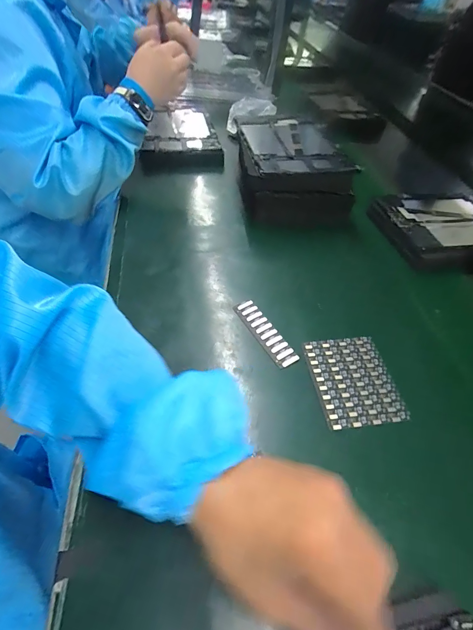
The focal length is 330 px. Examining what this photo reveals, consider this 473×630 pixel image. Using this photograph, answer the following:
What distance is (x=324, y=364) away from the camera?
0.35 m

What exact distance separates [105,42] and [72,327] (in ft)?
2.62

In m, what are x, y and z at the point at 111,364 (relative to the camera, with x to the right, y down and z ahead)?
(-0.091, 0.036, 0.241)

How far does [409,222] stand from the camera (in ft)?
1.64

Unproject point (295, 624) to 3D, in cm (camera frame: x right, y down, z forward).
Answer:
(2.9, 15.5, 16.5)

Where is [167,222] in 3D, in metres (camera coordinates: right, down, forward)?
(-0.110, -0.146, 0.521)

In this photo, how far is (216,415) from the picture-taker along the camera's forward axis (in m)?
0.21

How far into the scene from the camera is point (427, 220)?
51.3 cm

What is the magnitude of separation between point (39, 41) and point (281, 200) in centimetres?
37.3

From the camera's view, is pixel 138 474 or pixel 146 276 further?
pixel 146 276

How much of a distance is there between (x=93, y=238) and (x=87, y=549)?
56.6 cm

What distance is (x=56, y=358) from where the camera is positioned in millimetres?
259

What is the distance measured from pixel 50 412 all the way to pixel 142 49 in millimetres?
600

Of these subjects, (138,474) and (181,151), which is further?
(181,151)

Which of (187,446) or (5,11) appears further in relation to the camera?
(5,11)

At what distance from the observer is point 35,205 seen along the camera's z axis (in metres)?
0.48

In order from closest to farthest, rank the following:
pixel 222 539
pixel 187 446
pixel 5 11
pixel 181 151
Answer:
pixel 222 539 < pixel 187 446 < pixel 5 11 < pixel 181 151

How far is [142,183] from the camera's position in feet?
1.93

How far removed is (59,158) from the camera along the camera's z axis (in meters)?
0.44

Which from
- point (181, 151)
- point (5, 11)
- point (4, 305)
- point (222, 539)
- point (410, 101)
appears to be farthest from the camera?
point (410, 101)

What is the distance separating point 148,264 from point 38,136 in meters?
0.23

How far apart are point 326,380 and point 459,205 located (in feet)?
1.48

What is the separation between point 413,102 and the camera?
1.17 m
